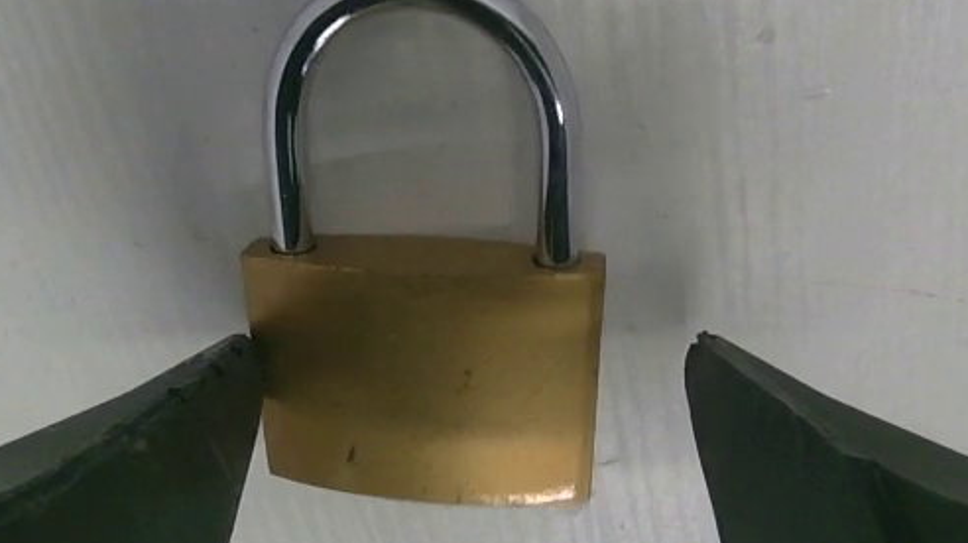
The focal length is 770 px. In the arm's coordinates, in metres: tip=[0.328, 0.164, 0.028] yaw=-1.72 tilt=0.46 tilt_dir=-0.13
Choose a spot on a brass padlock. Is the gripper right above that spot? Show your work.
Brass padlock: pixel (433, 361)
Going straight down, the gripper lands at: (475, 353)
Gap right in the image ≈ -0.007 m
Gap up in the image ≈ 0.002 m
Image right, in the arm's axes = (cos(yaw), sin(yaw)) = (cos(-1.72), sin(-1.72)) = (-0.149, -0.989)
Image up, in the arm's axes = (-sin(yaw), cos(yaw)) = (0.989, -0.149)
Move = gap right × image right + gap up × image up = -0.007 × (-0.149, -0.989) + 0.002 × (0.989, -0.149) = (0.003, 0.007) m
Goal = tip + move = (0.328, 0.164) + (0.003, 0.007) = (0.331, 0.171) m
Length of the move = √(0.003² + 0.007²) = 0.008 m
Lined up (within 0.02 m)? 0.008 < 0.02, so yes
